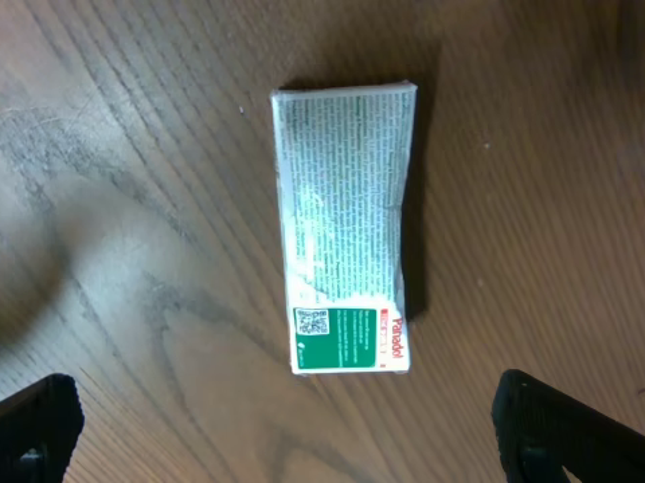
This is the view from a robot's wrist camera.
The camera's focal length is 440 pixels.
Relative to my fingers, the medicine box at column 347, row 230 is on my right.
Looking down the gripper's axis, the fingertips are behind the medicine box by 75 mm.
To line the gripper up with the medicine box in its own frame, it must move 6 mm up.
